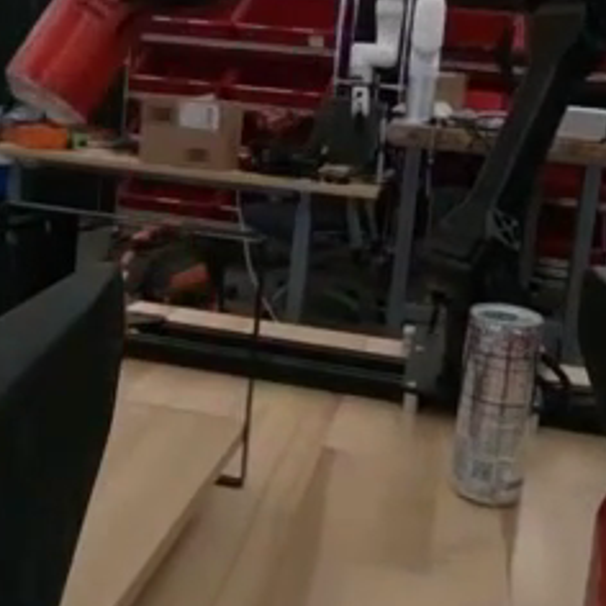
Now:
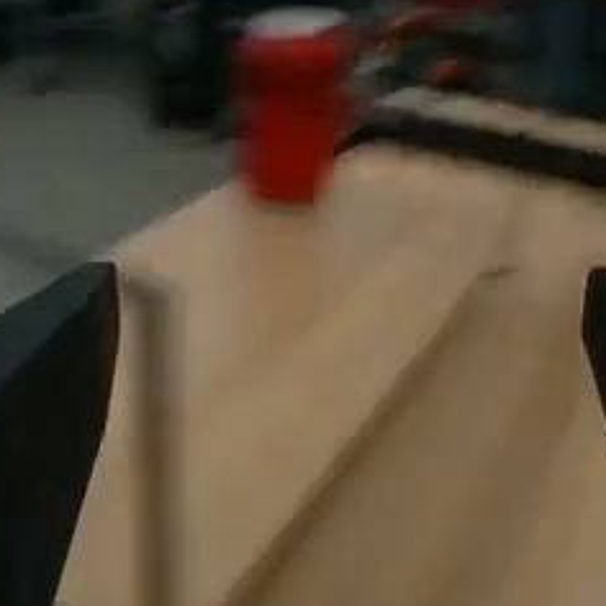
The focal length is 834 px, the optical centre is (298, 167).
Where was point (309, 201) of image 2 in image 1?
hidden
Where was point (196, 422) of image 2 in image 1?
out of view
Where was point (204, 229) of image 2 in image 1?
out of view
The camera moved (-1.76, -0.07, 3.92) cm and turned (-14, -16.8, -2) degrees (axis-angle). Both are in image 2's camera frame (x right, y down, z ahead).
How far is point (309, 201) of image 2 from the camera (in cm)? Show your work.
Same point in image 1: hidden, so can't triangulate
Depth by eye ≈ 55.6 cm
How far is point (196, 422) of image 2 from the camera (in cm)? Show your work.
Same point in image 1: out of view, so can't triangulate
Depth by eye ≈ 35.6 cm
